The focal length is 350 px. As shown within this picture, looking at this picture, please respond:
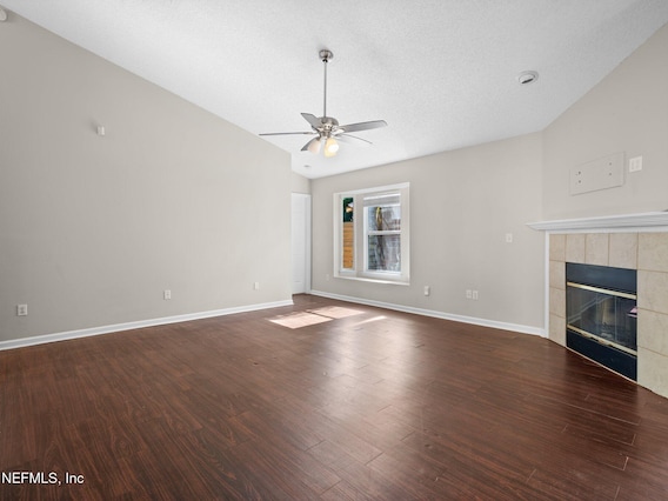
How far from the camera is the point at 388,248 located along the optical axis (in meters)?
6.21

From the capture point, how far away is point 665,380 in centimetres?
257

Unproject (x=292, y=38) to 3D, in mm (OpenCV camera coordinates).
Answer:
(-398, -2014, 3285)

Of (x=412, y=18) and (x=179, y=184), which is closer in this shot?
(x=412, y=18)

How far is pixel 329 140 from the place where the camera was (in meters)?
3.37

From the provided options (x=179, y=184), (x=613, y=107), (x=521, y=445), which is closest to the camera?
(x=521, y=445)

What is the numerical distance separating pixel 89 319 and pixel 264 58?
3.71 metres

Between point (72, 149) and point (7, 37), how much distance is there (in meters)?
1.24

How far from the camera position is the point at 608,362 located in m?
3.15

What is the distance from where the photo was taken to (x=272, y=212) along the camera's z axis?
19.9 feet

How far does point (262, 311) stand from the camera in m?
5.75

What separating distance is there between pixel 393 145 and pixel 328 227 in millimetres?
2478

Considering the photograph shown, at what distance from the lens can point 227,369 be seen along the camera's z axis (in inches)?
123

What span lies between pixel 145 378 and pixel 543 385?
3.29 meters

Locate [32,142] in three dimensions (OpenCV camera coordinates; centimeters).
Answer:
(-337, -120, 383)

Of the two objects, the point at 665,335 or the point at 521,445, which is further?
the point at 665,335

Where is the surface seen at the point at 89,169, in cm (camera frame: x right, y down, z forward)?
(-299, -98, 421)

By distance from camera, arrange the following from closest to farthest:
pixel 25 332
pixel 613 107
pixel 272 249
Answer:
pixel 613 107 < pixel 25 332 < pixel 272 249

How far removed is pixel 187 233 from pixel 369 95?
3155mm

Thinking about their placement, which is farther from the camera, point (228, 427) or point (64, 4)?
point (64, 4)

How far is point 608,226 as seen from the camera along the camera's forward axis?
3106 mm

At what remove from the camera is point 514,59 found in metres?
3.00

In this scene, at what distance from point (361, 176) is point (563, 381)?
4491mm
